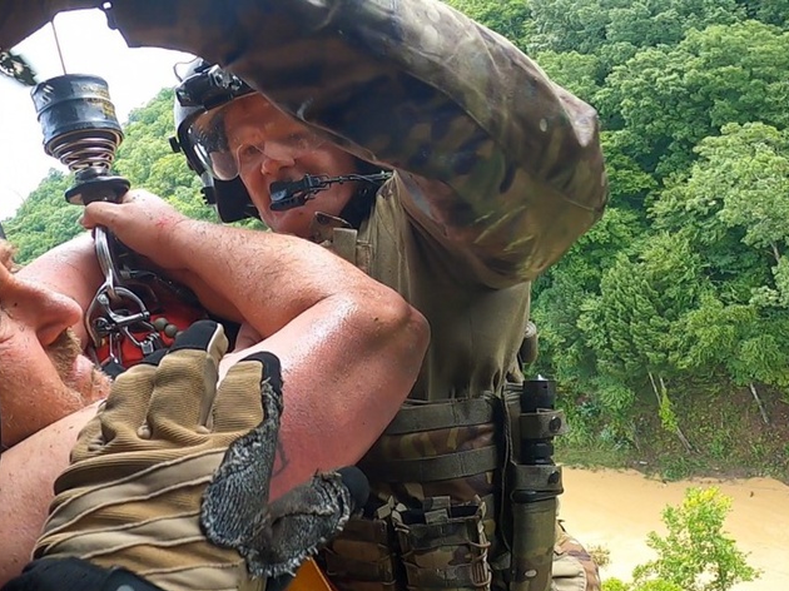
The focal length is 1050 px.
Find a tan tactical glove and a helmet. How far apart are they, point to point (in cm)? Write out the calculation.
Tan tactical glove: at (174, 513), depth ≈ 58.5 cm
Helmet: at (206, 142), depth ≈ 109.9 cm
Offset across the image ≈ 31.5 cm
Depth offset = 109.9 - 58.5 = 51.4 cm
Total distance = √(offset across the image² + depth offset²) = √(31.5² + 51.4²) = 60.3 cm
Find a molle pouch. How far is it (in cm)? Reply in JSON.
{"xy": [531, 492], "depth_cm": 99.2}
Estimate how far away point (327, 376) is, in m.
0.745
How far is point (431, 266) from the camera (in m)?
0.914
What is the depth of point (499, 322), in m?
0.952
